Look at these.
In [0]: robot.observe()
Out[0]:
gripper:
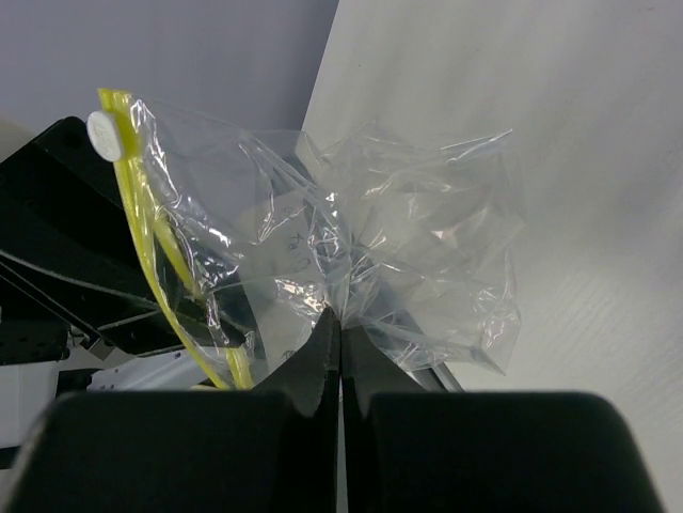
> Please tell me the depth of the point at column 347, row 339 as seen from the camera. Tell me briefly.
109 millimeters, roughly.
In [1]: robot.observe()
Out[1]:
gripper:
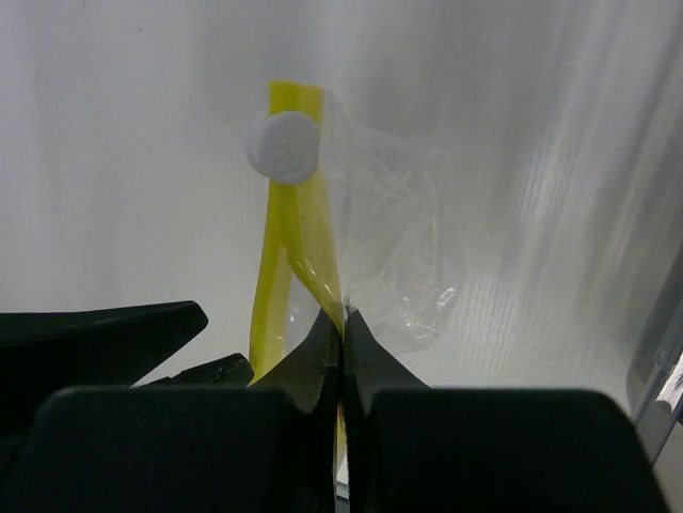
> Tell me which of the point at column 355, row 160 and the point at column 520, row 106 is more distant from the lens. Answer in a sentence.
The point at column 355, row 160 is more distant.
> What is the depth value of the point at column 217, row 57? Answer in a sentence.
The point at column 217, row 57 sits about 245 millimeters away.
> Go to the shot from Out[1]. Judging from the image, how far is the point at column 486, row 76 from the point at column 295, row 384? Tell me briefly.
Best guess: 185 millimeters.
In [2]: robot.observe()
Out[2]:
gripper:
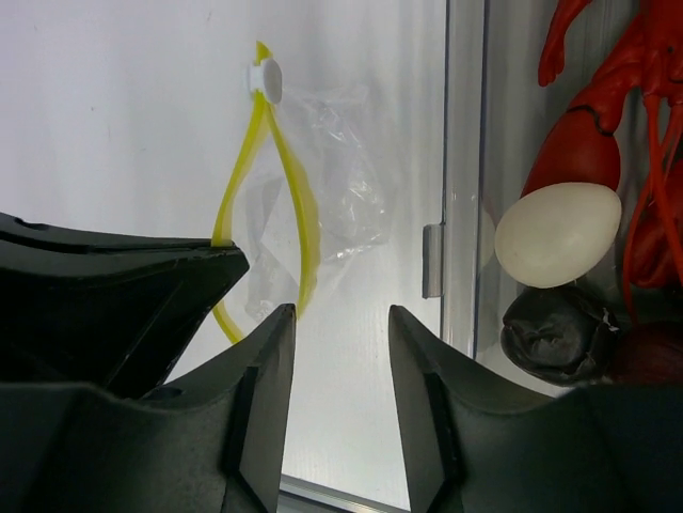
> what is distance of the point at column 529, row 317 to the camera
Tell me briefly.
214 millimeters, roughly.
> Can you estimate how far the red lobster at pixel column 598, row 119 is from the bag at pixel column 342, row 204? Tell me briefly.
Approximately 163 millimeters.
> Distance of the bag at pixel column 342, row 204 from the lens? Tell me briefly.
302 millimeters from the camera.
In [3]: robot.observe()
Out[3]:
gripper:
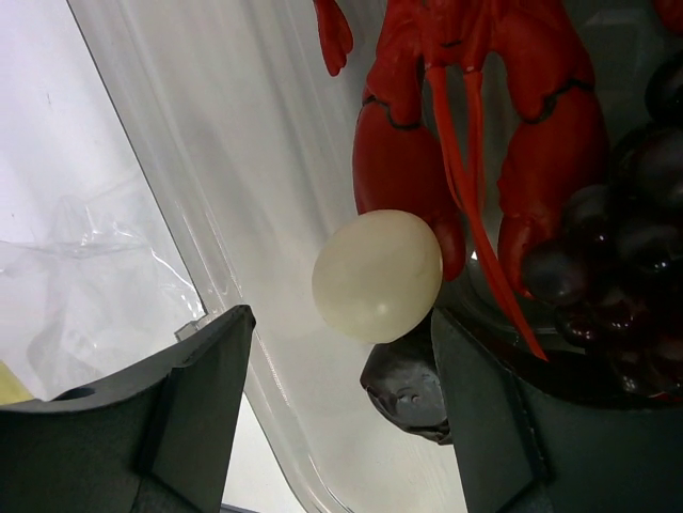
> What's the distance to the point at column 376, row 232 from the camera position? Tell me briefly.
Estimated at 143 millimeters.
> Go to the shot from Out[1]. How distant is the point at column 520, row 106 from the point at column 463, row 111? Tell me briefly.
Around 27 millimeters.
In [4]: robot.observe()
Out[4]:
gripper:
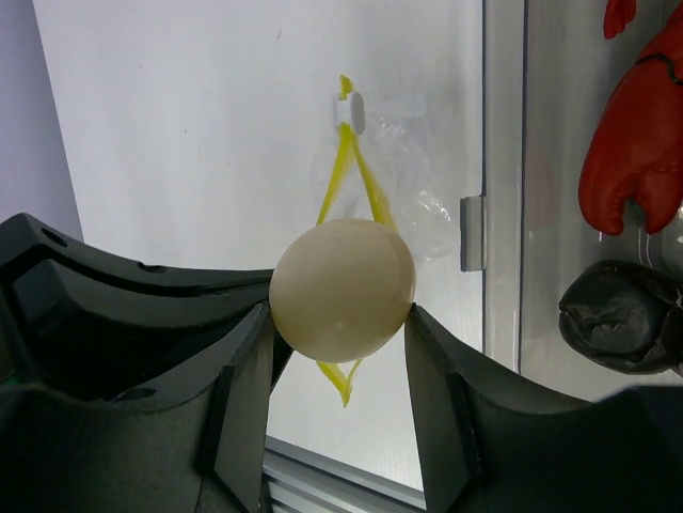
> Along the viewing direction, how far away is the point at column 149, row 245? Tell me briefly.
Approximately 530 millimeters.
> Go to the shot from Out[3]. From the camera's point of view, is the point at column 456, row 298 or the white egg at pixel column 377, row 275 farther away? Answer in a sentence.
It's the point at column 456, row 298.
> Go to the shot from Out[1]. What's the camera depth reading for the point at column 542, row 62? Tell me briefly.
Roughly 194 millimeters.
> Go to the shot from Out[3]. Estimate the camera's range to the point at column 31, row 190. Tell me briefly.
Approximately 353 millimeters.
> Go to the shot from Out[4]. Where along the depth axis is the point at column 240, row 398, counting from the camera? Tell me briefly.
Estimated at 91 millimeters.
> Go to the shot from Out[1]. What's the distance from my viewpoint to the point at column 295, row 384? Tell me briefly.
81 millimeters or so.
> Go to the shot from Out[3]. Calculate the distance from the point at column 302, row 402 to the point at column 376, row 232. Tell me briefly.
~185 millimeters
